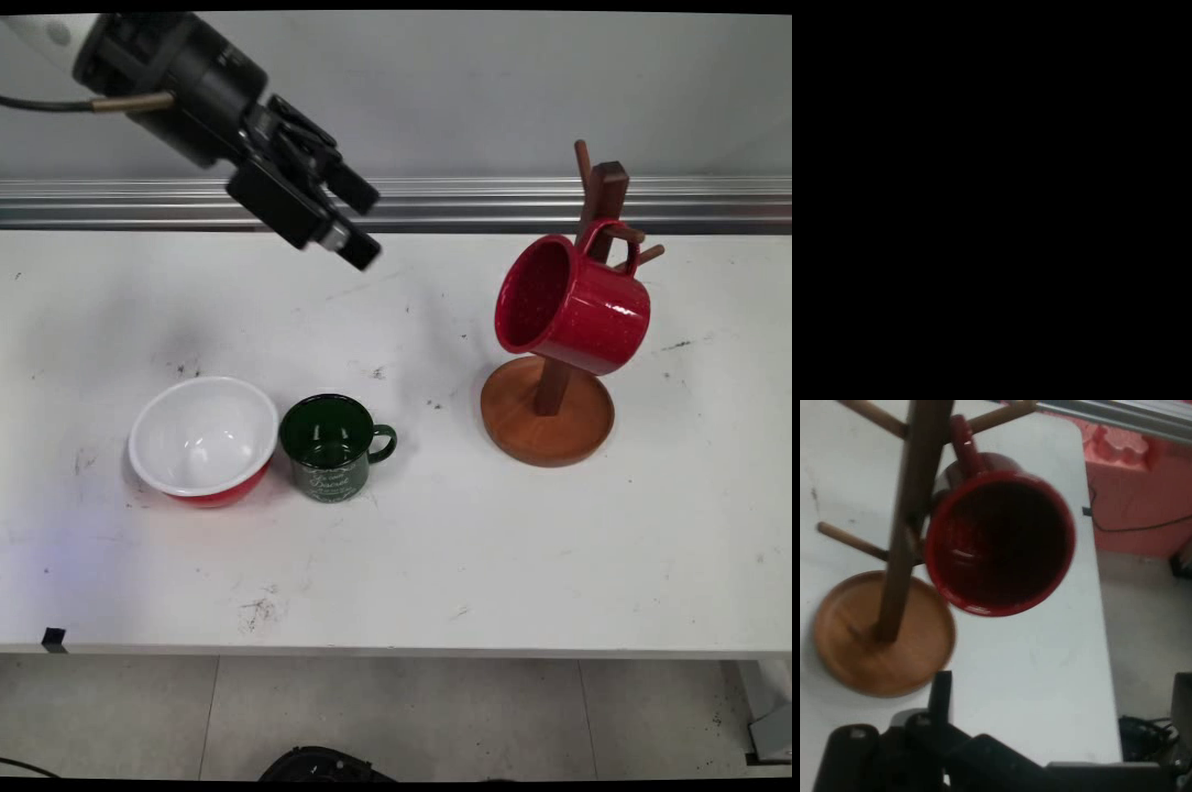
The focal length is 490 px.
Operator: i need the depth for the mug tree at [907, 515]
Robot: 358mm
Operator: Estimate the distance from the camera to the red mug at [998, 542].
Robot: 401mm
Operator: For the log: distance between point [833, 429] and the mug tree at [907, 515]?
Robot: 416mm
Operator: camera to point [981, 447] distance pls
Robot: 760mm
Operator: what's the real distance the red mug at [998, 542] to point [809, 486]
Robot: 340mm
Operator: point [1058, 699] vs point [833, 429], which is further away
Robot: point [833, 429]
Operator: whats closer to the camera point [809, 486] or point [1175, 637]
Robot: point [809, 486]
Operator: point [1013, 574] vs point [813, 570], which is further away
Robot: point [813, 570]
